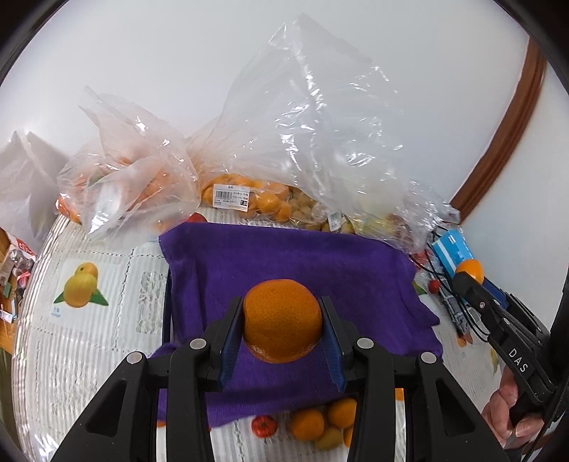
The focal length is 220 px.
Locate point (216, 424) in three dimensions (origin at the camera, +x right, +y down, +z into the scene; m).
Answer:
(-0.055, 0.154, 0.137)

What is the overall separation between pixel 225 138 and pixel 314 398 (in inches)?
9.89

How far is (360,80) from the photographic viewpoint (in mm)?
193

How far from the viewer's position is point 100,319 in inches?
6.63

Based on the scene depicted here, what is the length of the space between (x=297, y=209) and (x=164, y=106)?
0.929ft

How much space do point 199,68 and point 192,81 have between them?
0.081ft

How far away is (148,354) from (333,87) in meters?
0.349

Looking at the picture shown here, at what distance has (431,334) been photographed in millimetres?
232

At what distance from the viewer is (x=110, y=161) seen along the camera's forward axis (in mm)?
167

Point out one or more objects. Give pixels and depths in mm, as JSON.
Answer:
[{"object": "counter", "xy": [106, 338], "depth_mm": 160}, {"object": "purple towel", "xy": [285, 256], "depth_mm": 292}, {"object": "tomato", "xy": [264, 425], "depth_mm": 144}]

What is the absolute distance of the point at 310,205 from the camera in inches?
12.39

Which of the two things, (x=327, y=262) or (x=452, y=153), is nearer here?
(x=327, y=262)

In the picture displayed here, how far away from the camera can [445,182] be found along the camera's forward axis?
466mm

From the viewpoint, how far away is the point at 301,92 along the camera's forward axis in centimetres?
12.2

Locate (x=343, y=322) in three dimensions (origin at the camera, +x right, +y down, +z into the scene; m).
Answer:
(0.028, 0.034, 0.091)

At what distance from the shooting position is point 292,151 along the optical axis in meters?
0.143

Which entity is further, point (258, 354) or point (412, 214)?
point (412, 214)

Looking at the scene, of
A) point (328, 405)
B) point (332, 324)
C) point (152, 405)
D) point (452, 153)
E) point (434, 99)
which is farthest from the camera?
point (452, 153)
